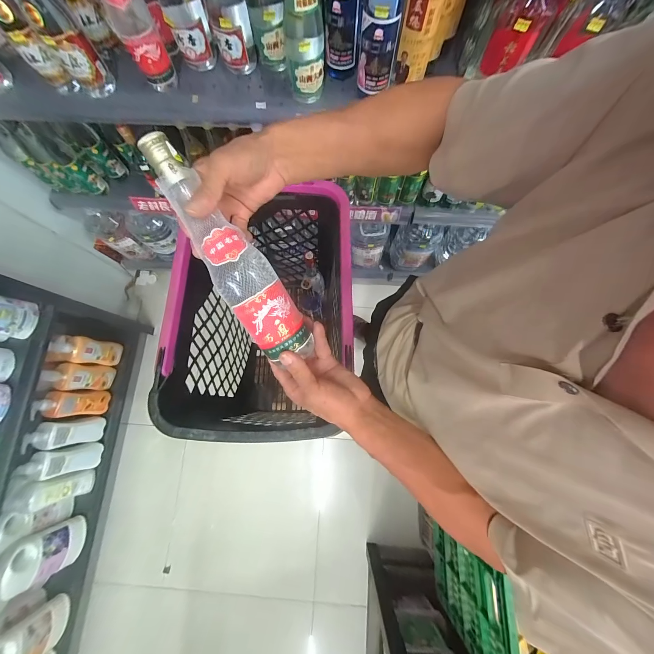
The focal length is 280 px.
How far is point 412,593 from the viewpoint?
0.922m

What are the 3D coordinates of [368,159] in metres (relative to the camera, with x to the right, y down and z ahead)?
(0.046, -0.189, 0.320)

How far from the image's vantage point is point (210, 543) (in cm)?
115.0

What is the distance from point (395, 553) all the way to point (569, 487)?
1.173m

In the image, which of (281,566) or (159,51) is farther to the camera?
(281,566)

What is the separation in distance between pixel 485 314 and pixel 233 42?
0.689m

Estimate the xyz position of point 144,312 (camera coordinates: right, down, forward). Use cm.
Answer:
(-83.6, -6.7, 129.9)

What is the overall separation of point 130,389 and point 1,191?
31.13 inches

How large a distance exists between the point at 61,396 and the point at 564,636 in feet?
4.332

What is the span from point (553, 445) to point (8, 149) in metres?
1.273

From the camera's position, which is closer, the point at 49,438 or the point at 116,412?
the point at 49,438

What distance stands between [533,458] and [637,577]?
0.072 meters

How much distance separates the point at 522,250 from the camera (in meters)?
0.222

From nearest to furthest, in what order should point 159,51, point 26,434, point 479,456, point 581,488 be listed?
1. point 581,488
2. point 479,456
3. point 159,51
4. point 26,434

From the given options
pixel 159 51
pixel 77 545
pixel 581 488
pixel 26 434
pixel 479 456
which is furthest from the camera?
pixel 77 545

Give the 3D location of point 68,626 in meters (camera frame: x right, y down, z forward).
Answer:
(-0.915, 1.063, 1.005)

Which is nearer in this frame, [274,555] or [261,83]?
[261,83]

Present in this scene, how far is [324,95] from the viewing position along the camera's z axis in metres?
0.569

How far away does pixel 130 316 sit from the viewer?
4.192 ft

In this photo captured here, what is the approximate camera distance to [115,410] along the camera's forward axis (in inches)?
45.75

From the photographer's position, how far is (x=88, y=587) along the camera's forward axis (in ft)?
3.625

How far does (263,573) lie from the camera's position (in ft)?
3.763

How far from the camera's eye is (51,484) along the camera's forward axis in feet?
3.055
